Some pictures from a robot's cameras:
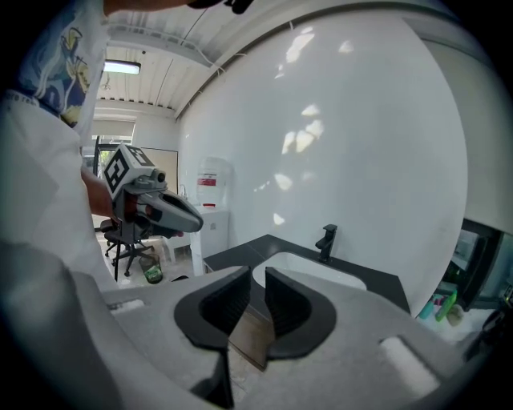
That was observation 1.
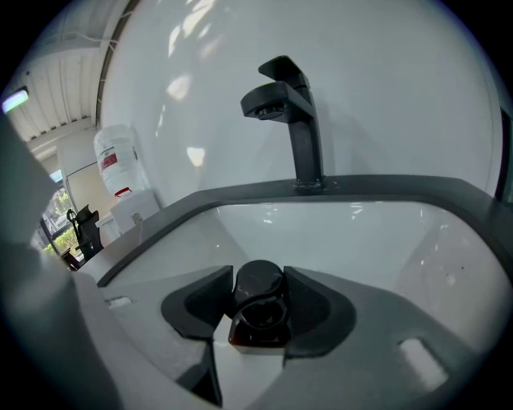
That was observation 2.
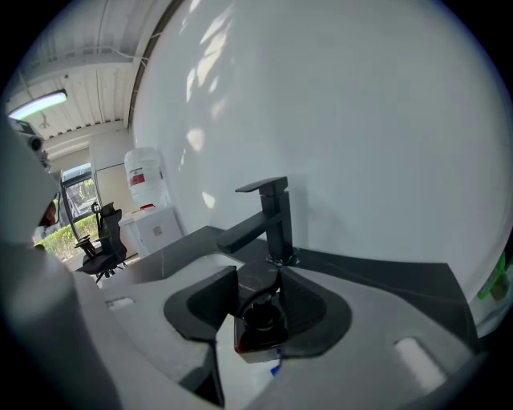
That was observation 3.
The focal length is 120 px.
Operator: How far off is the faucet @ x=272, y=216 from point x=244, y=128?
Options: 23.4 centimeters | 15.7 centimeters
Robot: 23.4 centimeters
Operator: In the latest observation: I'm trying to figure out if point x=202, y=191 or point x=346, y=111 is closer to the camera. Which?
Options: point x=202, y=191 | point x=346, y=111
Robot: point x=346, y=111
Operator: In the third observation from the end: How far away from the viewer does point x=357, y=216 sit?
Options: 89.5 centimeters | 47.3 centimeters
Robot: 47.3 centimeters
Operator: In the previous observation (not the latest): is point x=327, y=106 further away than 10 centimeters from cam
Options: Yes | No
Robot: Yes
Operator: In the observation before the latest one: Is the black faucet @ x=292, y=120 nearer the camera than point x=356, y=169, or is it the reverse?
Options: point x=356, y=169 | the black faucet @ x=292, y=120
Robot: the black faucet @ x=292, y=120
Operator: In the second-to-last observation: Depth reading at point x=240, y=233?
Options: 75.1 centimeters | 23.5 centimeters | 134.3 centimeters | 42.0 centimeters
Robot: 23.5 centimeters
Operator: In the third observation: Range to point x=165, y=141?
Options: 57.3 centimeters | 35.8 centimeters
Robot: 57.3 centimeters
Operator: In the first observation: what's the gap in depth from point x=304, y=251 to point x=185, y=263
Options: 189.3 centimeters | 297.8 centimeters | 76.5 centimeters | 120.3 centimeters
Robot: 76.5 centimeters
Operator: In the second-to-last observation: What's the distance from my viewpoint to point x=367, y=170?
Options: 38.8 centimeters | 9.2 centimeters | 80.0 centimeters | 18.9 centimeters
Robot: 18.9 centimeters
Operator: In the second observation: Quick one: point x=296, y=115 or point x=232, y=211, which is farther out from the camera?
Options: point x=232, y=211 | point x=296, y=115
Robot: point x=232, y=211
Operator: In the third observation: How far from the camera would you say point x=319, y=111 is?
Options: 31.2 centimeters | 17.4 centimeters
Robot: 17.4 centimeters
